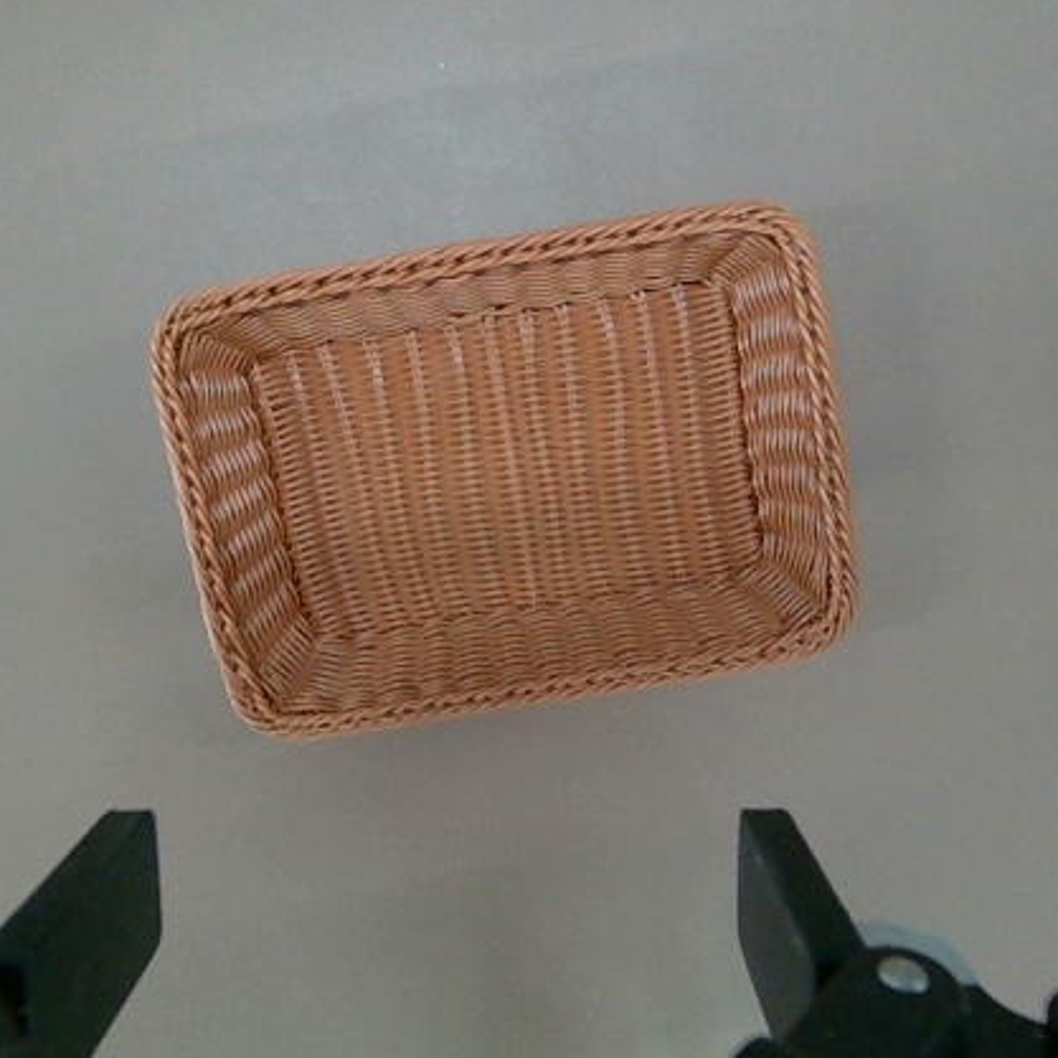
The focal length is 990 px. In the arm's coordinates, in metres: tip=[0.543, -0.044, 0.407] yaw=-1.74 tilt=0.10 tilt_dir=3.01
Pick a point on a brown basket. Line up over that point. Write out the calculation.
Brown basket: at (523, 468)
Going straight down, the gripper lands at: (492, 436)
Offset right in the image ~ 0.017 m
Offset up in the image ~ -0.018 m
Image right, in the arm's axes = (cos(yaw), sin(yaw)) = (cos(-1.74), sin(-1.74)) = (-0.168, -0.986)
Image up, in the arm's axes = (-sin(yaw), cos(yaw)) = (0.986, -0.168)
Move = offset right * image right + offset up * image up = 0.017 * (-0.168, -0.986) + (-0.018) * (0.986, -0.168) = (-0.021, -0.014) m
Target = tip + move = (0.543, -0.044) + (-0.021, -0.014) = (0.522, -0.058) m
Distance to move = sqrt((-0.021)**2 + (-0.014)**2) = 0.025 m
Lined up to begin with (within 0.02 m)? 0.025 >= 0.02, so no
